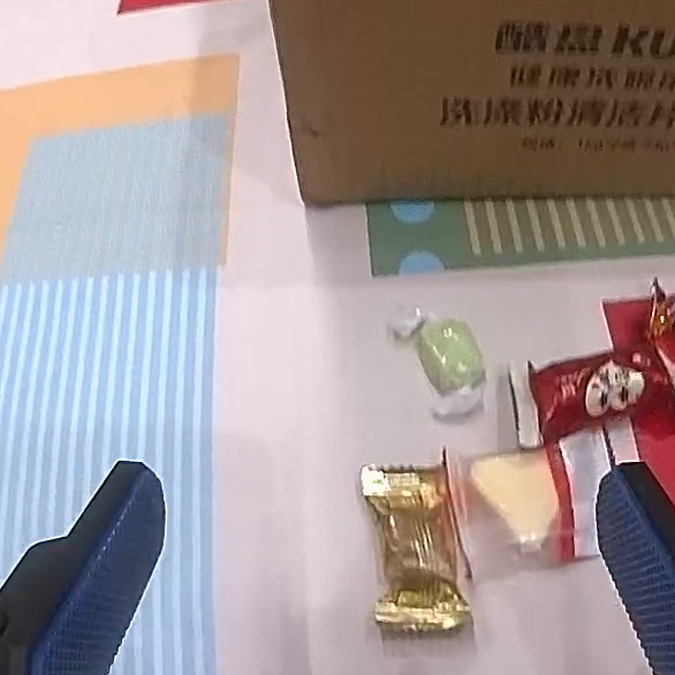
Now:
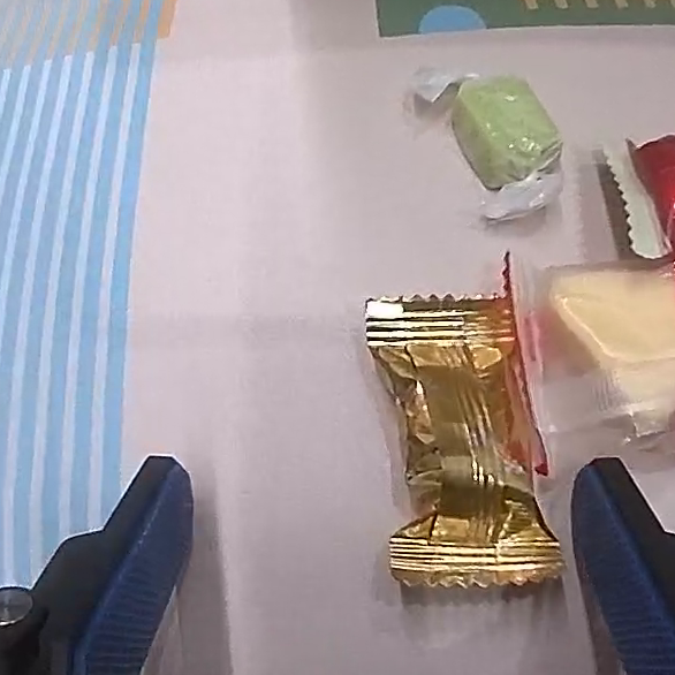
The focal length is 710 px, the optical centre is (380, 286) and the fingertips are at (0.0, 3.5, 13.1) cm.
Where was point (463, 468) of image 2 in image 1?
[416, 565]
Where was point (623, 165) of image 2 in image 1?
[522, 382]
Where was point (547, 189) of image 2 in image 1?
[474, 397]
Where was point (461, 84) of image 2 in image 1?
[423, 325]
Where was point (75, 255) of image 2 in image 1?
[172, 433]
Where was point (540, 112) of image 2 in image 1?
[473, 345]
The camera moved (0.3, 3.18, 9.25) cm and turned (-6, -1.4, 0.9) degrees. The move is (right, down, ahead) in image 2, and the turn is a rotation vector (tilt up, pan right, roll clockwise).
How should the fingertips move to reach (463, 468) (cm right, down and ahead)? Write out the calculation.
Same point in image 1: (416, 565)
Lens distortion: noticeable, but triangulation still works here
Corrected for the turn = (416, 565) rotated by (6, 1.4, -0.9) degrees = (436, 482)
Shift in x = 436 - 463 = -27 px
Pixels from centre = 436 - 380 = 56 px
Depth = (focal length × move right - pixels from centre × move ahead) / shift = (710 × 0.3 - 56 × 9.25) / (-27) = (213 - 518) / (-27) = -305 / (-27) = 11.3 cm
Right of the camera = (x - centre x) × depth / focal length = (463 - 380) × 11.3 / 710 = 1.3 cm
Down from the camera = (y - centre y) × depth / focal length = (468 - 286) × 11.3 / 710 = 2.9 cm
Offset = (right, down, depth) - fingertips = (1.3, 2.9, 11.3) - (0.0, 3.5, 13.1) = (1.3, -0.6, -1.8) cm
Would closing now pinch that exact spot? yes
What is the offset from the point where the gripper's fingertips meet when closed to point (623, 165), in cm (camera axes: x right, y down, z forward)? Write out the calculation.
Same point in image 1: (522, 382)
Lens distortion: too large to triangulate
Depth ≈ 13.7 cm
Right of the camera ≈ 5.0 cm
Down from the camera ≈ -2.5 cm
Offset = (right, down, depth) - fingertips = (5.0, -2.5, 13.7) - (0.0, 3.5, 13.1) = (5.0, -6.0, 0.6) cm
Would closing now pinch that exact spot? no
